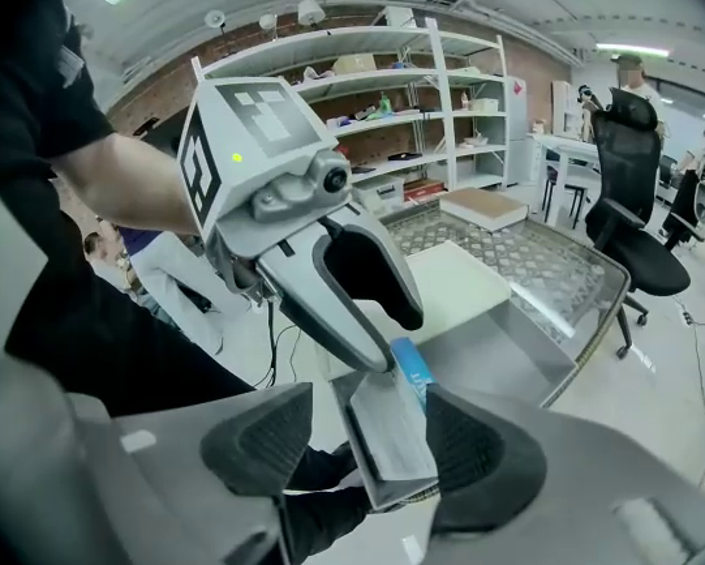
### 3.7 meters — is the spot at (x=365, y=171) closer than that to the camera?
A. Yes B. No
A. Yes

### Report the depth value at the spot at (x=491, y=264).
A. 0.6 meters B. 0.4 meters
B. 0.4 meters

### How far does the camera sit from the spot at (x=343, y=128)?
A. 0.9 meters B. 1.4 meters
B. 1.4 meters

